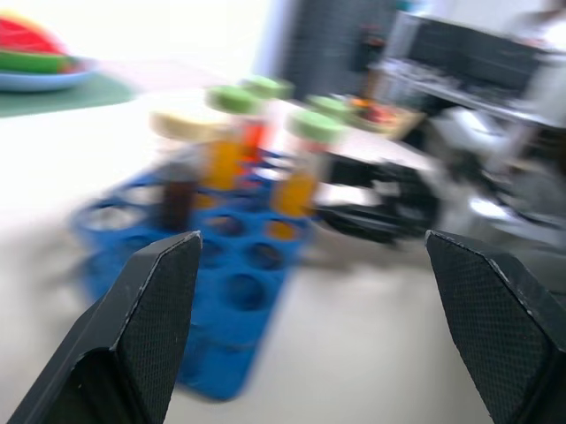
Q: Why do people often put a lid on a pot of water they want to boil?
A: A lid keeps the heat in, so the water boils faster.
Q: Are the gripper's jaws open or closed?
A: The gripper's jaws are open.
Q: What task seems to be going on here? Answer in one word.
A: Sorting
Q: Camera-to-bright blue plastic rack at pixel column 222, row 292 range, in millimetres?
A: ~193 mm
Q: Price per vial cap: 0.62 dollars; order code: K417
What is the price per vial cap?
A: The price per vial cap is 0.62 dollars.
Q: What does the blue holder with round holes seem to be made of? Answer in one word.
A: Plastic
